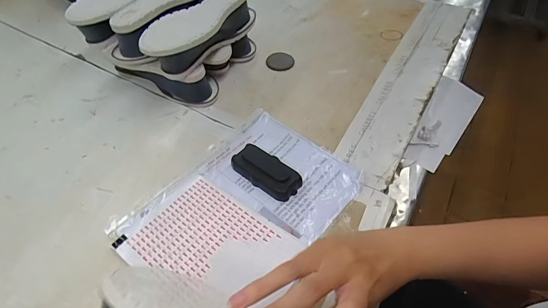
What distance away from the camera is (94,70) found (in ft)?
2.25

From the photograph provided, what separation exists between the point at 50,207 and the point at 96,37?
0.31m

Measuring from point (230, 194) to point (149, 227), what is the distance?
0.12 metres

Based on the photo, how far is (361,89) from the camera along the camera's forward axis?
0.64 m

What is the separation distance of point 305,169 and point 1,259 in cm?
41.5

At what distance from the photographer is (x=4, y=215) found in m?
0.46

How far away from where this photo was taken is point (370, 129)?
0.56 meters

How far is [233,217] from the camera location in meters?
0.45

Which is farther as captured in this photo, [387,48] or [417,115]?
[387,48]

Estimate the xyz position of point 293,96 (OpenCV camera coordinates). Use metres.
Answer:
(0.036, -0.106, 0.617)

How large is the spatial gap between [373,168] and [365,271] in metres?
0.27

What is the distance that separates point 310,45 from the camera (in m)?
0.74

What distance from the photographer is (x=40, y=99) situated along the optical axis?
61.8 cm

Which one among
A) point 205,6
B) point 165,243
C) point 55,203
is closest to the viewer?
point 165,243

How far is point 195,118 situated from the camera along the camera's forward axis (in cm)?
58.7

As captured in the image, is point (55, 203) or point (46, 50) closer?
point (55, 203)

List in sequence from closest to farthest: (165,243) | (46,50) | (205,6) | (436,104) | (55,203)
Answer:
(165,243)
(55,203)
(205,6)
(436,104)
(46,50)

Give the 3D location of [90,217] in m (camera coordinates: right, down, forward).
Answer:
(-0.252, 0.087, 0.460)

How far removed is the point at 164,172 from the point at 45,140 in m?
0.22

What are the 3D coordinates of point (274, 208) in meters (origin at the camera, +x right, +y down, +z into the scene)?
(0.001, 0.076, 0.468)

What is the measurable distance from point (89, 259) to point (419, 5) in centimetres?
86.9

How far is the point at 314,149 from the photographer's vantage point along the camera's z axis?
1.741 feet

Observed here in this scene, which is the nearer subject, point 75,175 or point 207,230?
point 207,230
